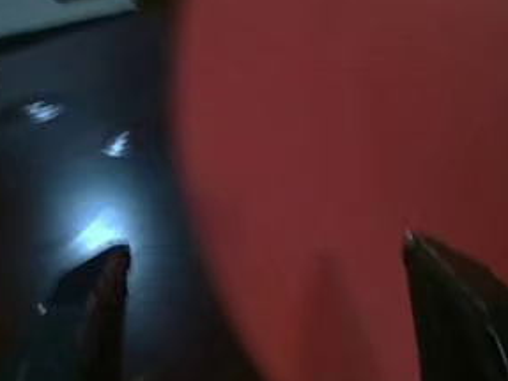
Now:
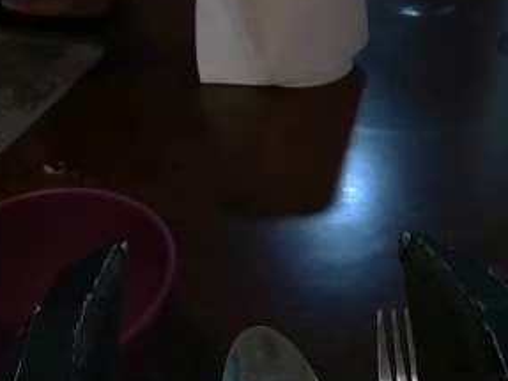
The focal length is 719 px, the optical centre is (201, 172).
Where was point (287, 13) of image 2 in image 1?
out of view
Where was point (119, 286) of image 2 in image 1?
on the gripper
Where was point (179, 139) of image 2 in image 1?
out of view
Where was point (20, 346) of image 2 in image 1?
on the gripper
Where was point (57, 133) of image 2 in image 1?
out of view
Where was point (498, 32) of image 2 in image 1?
[105, 126]
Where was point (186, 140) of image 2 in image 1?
out of view
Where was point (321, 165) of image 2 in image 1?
out of view
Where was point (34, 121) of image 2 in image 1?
out of view
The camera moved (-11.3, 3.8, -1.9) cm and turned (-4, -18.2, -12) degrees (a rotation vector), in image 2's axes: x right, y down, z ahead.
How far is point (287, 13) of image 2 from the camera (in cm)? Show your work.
Match in image 1: out of view, so can't triangulate
Depth: about 45.0 cm
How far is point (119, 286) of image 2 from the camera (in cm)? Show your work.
Match in image 1: it moves with the camera, so can't triangulate
Depth: about 10.0 cm
